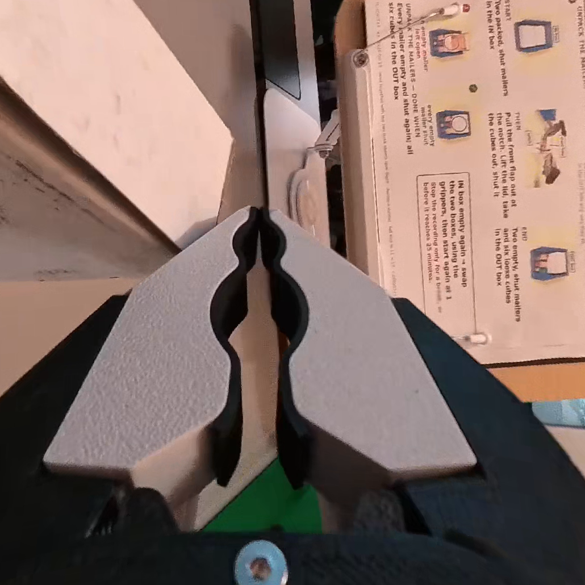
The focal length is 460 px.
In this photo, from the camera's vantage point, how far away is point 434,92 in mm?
353

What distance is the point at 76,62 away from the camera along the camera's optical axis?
8.6cm

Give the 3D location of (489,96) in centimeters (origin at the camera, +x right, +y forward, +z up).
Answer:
(15.3, 35.7, 15.5)

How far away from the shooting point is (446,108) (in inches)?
13.96

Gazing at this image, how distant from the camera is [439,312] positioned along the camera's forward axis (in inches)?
14.52

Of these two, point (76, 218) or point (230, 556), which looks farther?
point (76, 218)

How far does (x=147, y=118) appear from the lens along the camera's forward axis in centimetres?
10.6

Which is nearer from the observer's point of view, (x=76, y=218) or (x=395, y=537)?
(x=395, y=537)

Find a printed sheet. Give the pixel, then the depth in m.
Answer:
(570,166), 0.370 m

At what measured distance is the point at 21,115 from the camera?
79 mm

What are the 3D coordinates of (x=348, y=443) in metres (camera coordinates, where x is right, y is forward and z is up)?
(0.008, 0.070, -0.021)

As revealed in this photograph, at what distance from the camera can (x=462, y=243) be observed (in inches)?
14.54

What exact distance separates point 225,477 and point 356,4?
0.37 metres

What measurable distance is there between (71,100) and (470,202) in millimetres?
338

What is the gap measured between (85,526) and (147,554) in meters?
0.01

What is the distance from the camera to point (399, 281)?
363mm

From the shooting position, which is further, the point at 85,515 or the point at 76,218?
the point at 76,218

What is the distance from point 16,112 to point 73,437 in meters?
0.06
